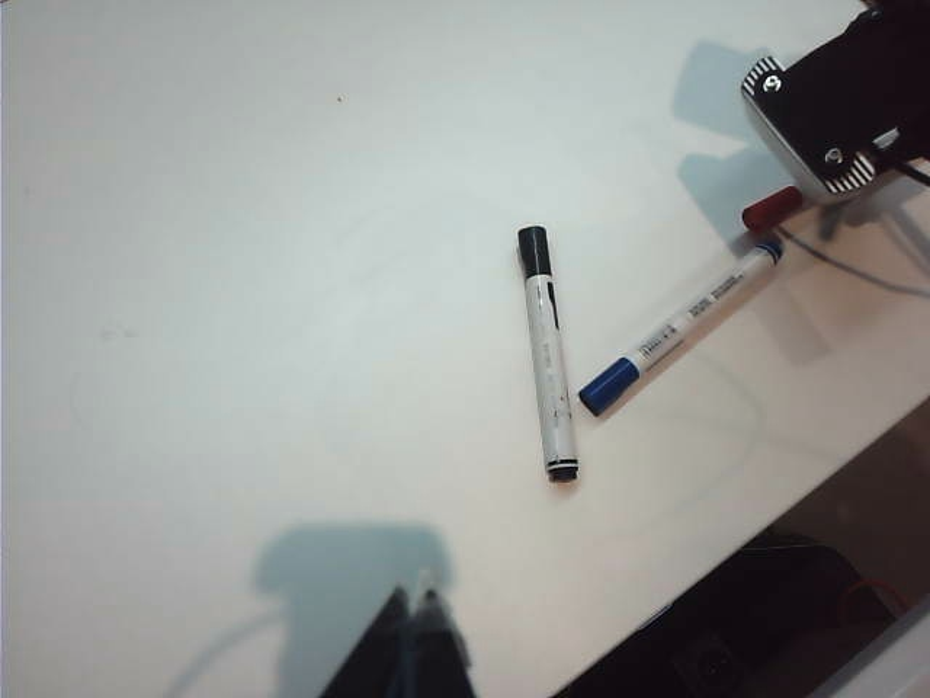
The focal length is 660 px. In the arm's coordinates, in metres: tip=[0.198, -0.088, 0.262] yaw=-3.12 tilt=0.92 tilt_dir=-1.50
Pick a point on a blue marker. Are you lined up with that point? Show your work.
Blue marker: at (625, 371)
Going straight down, the gripper lands at: (481, 633)
Error right in the image ≈ 0.074 m
Error up in the image ≈ 0.128 m
Image right, in the arm's axes = (cos(yaw), sin(yaw)) = (cos(-3.12), sin(-3.12)) = (-1.000, -0.022)
Image up, in the arm's axes = (-sin(yaw), cos(yaw)) = (0.022, -1.000)
Move = error right × image right + error up × image up = 0.074 × (-1.000, -0.022) + 0.128 × (0.022, -1.000) = (-0.071, -0.130) m
New position = tip + move = (0.198, -0.088) + (-0.071, -0.130) = (0.127, -0.218) m
Distance to move = √((-0.071)² + (-0.130)²) = 0.148 m
Lined up (within 0.02 m)? 0.148 ≥ 0.02, so no
